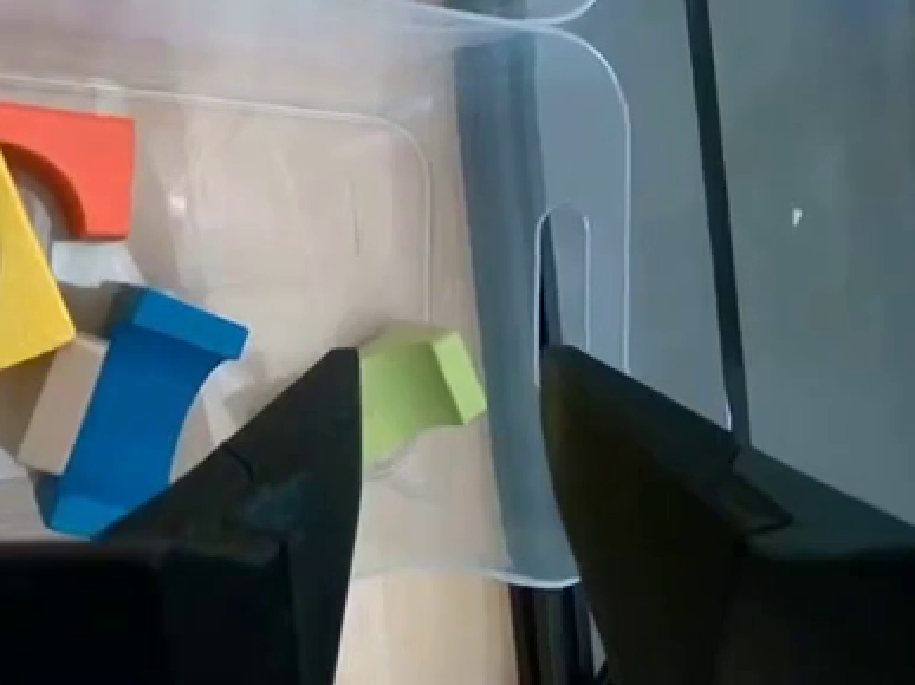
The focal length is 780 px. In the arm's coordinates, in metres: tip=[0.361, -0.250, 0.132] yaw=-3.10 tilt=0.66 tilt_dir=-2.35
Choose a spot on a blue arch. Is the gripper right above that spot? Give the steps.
Blue arch: pixel (126, 407)
Where the gripper would land: (220, 365)
Error right in the image ≈ -0.021 m
Error up in the image ≈ -0.010 m
Image right, in the arm's axes = (cos(yaw), sin(yaw)) = (cos(-3.10), sin(-3.10)) = (-0.999, -0.042)
Image up, in the arm's axes = (-sin(yaw), cos(yaw)) = (0.042, -0.999)
Move = error right * image right + error up * image up = -0.021 * (-0.999, -0.042) + (-0.010) * (0.042, -0.999) = (0.021, 0.011) m
Target = tip + move = (0.361, -0.250) + (0.021, 0.011) = (0.382, -0.239) m
Distance to move = sqrt(0.021^2 + 0.011^2) = 0.024 m
Lined up (within 0.02 m)? 0.024 >= 0.02, so no
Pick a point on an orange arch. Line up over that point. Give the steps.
Orange arch: pixel (67, 159)
Where the gripper would land: (220, 365)
Error right in the image ≈ -0.039 m
Error up in the image ≈ 0.049 m
Image right, in the arm's axes = (cos(yaw), sin(yaw)) = (cos(-3.10), sin(-3.10)) = (-0.999, -0.042)
Image up, in the arm's axes = (-sin(yaw), cos(yaw)) = (0.042, -0.999)
Move = error right * image right + error up * image up = -0.039 * (-0.999, -0.042) + 0.049 * (0.042, -0.999) = (0.041, -0.047) m
Target = tip + move = (0.361, -0.250) + (0.041, -0.047) = (0.402, -0.297) m
Distance to move = sqrt(0.041^2 + (-0.047)^2) = 0.062 m
Lined up before the move (within 0.02 m)? 0.062 >= 0.02, so no
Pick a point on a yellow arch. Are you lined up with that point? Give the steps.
Yellow arch: pixel (13, 249)
Where the gripper would land: (220, 365)
Error right in the image ≈ -0.051 m
Error up in the image ≈ 0.025 m
Image right, in the arm's axes = (cos(yaw), sin(yaw)) = (cos(-3.10), sin(-3.10)) = (-0.999, -0.042)
Image up, in the arm's axes = (-sin(yaw), cos(yaw)) = (0.042, -0.999)
Move = error right * image right + error up * image up = -0.051 * (-0.999, -0.042) + 0.025 * (0.042, -0.999) = (0.052, -0.023) m
Target = tip + move = (0.361, -0.250) + (0.052, -0.023) = (0.413, -0.273) m
Distance to move = sqrt(0.052^2 + (-0.023)^2) = 0.057 m
Lined up (within 0.02 m)? 0.057 >= 0.02, so no
